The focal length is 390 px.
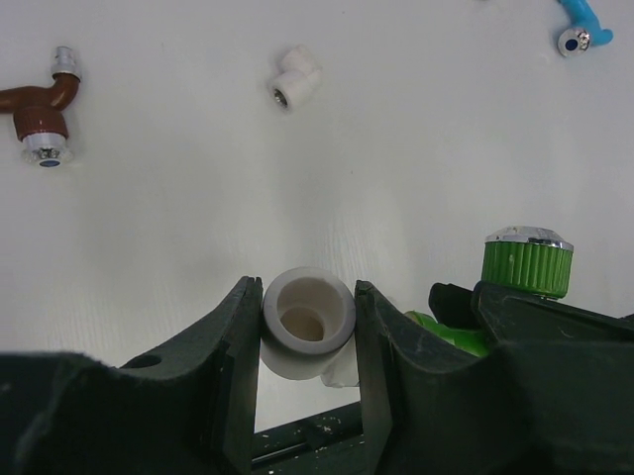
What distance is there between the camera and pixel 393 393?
0.070 m

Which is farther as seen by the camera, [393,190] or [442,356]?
[393,190]

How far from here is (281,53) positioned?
0.417 metres

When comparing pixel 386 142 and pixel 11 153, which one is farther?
pixel 386 142

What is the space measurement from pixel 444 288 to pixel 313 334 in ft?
0.270

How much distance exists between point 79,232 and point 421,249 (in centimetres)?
36.0

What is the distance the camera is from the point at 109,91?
36.6 centimetres

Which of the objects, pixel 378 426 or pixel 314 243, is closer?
pixel 378 426

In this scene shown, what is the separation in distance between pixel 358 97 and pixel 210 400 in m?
0.424

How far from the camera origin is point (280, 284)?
0.456 ft

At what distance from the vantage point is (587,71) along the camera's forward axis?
21.66 inches

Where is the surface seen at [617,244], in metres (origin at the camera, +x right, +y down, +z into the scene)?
(0.436, 0.008, 0.560)

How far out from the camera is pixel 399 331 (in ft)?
0.303

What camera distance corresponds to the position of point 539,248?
16.8 cm

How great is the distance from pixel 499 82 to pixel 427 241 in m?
0.236

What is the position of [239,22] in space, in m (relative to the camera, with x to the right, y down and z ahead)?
(-0.083, -0.228, 0.404)

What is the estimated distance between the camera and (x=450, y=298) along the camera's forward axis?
19.0 centimetres

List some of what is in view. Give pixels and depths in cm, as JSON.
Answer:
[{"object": "brown faucet", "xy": [45, 119], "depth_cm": 32.3}, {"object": "white pipe fitting", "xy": [307, 322], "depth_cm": 14.6}, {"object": "loose white elbow fitting", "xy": [294, 79], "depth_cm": 38.6}]
